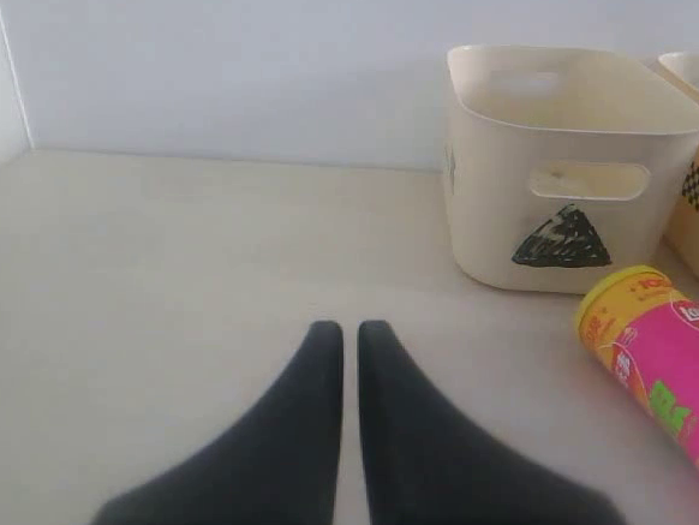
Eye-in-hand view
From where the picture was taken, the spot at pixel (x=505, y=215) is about 17.7in away.
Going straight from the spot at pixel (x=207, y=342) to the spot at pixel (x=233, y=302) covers 1.9in.
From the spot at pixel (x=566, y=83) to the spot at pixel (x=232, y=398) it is 18.0in.
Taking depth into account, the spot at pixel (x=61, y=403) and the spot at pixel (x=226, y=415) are 4.1in apart.
